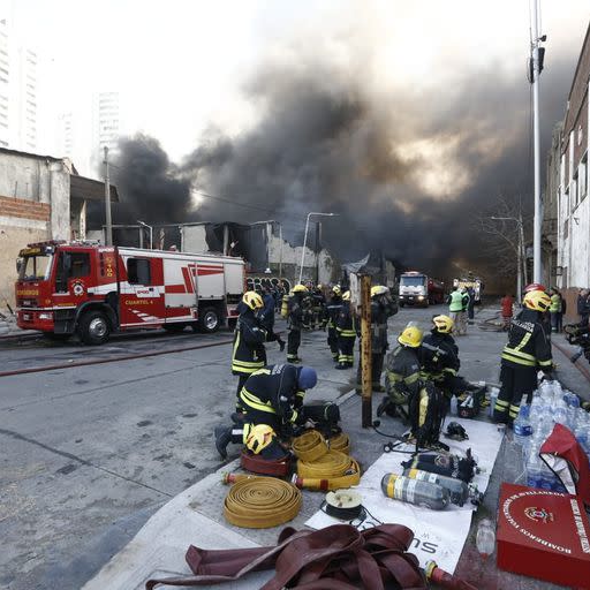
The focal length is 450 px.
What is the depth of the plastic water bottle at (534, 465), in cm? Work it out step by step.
Opposite edges: (532, 447), (535, 488)
Actual size ~ 31.8 cm
Apparent size = sqrt((535 - 532)**2 + (488 - 447)**2) = 41 px
Depth = focal length * actual size / apparent size = 450 * 31.8 / 41 = 349.0 cm
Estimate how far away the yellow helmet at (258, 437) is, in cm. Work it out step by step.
Opposite edges: (267, 424), (250, 451)
Actual size ~ 26.0 cm
Apparent size = sqrt((267 - 250)**2 + (451 - 424)**2) = 32 px
Depth = focal length * actual size / apparent size = 450 * 26.0 / 32 = 365.6 cm
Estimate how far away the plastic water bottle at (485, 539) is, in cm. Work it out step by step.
Opposite edges: (486, 517), (485, 556)
Actual size ~ 23.4 cm
Apparent size = sqrt((486 - 485)**2 + (556 - 517)**2) = 39 px
Depth = focal length * actual size / apparent size = 450 * 23.4 / 39 = 270.0 cm
